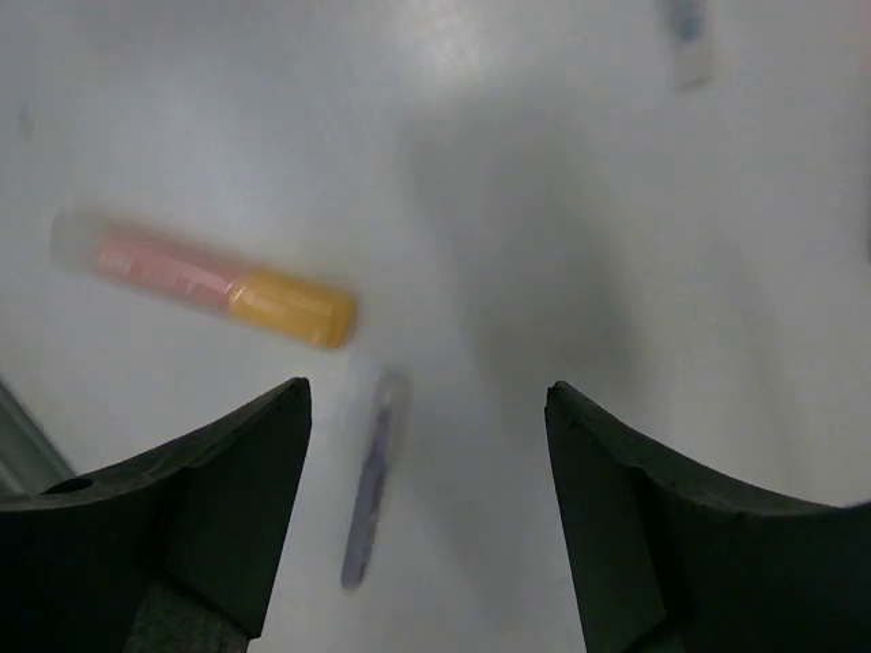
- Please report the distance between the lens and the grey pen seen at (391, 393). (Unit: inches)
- 9.1 in from the camera.
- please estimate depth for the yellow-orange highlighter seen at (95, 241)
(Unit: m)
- It's 0.215 m away.
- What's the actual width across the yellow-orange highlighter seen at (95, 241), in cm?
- Something like 2.3 cm.
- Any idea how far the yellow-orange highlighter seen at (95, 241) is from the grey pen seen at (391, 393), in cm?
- About 13.6 cm.
